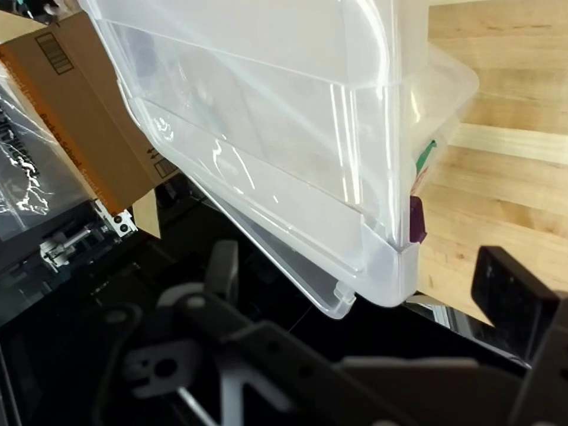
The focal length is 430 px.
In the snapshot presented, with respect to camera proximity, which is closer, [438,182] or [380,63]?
[380,63]

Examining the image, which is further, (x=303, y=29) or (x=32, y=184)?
(x=32, y=184)

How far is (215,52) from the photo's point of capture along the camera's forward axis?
33.7cm

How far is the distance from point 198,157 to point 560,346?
428mm

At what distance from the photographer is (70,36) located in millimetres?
836

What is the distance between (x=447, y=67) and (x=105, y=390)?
1.232 ft

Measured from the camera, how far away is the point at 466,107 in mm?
387

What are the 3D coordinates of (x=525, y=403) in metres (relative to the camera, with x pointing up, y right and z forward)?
(-0.032, 0.041, 0.074)

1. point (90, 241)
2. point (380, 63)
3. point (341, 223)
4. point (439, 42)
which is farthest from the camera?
point (90, 241)

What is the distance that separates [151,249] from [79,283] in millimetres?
272

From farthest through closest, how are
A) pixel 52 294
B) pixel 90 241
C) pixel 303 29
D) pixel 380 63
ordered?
pixel 90 241 → pixel 52 294 → pixel 303 29 → pixel 380 63

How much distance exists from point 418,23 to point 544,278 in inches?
13.51

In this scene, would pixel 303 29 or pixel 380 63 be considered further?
pixel 303 29

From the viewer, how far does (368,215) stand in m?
0.295

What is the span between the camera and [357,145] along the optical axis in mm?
268

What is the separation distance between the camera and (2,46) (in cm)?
75.4

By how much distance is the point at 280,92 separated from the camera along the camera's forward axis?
299 mm

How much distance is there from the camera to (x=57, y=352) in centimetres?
124.7

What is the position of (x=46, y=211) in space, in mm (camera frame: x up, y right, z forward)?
(3, -520, 944)

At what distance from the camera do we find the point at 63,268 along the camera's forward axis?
14.875 feet

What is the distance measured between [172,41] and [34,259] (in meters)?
4.740

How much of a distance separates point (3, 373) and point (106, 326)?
4.748ft

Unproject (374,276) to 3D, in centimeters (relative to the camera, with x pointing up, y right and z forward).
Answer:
(-4.7, 6.7, 32.2)
